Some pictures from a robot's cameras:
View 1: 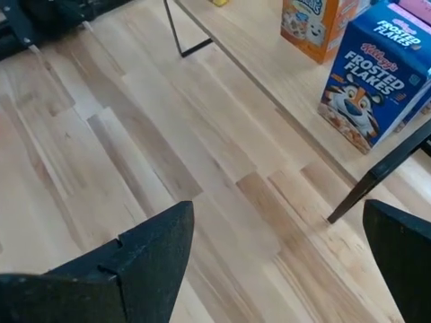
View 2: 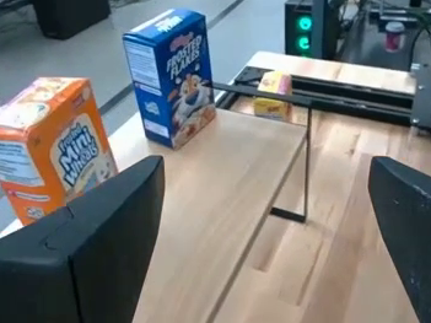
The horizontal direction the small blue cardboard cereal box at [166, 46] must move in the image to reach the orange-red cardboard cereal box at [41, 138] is left.
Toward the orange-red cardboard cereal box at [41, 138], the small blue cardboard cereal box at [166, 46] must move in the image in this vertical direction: down.
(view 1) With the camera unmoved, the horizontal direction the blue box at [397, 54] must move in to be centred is left.
